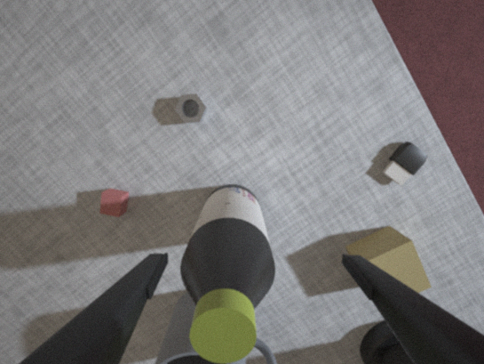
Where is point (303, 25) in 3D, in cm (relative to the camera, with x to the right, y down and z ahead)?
(5.6, -14.6, 23.1)

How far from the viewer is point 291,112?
248 millimetres

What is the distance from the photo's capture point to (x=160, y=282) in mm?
289

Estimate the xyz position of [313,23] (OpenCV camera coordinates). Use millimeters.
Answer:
(66, -147, 230)

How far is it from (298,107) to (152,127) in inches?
5.90

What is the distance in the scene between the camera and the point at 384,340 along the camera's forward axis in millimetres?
289

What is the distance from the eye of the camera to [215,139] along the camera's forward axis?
9.94 inches

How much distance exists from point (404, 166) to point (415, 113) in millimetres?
54

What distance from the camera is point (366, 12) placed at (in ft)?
0.752

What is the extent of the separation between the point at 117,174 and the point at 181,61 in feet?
0.437

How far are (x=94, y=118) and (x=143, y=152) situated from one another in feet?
0.191

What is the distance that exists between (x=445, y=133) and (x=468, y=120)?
0.284 ft

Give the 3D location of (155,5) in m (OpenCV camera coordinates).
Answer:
(-0.080, -0.162, 0.224)

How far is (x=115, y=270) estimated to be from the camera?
284 mm

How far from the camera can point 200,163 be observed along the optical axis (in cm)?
25.8

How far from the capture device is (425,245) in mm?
283

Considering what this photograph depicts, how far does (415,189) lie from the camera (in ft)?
0.880
